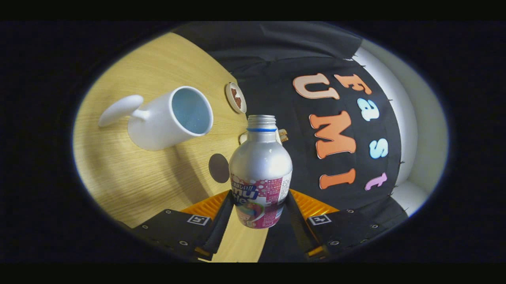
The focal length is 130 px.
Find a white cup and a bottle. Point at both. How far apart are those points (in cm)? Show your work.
White cup: at (172, 119), depth ~ 9.9 cm
Bottle: at (261, 168), depth ~ 10.6 cm
Difference in the image plane ~ 9.7 cm
Depth difference = 10.6 - 9.9 = 0.7 cm
Straight-line distance = sqrt(difference in the image plane**2 + depth difference**2) = sqrt(9.7**2 + 0.7**2) = 9.7 cm
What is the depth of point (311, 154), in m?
0.756
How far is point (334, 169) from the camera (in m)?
0.712
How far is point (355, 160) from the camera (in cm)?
66.7
